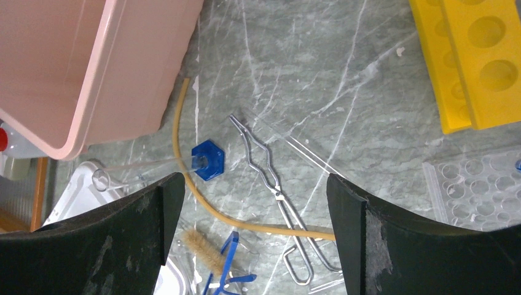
Viewed in portrait after a clockwise quarter-turn, does the hose at column 176, row 123 lie toward the top or bottom?
a) bottom b) top
Answer: b
From the wrist camera's view, if the gripper slides right, is it moving toward or away from the hose at column 176, row 123?
a) toward b) away from
Answer: b
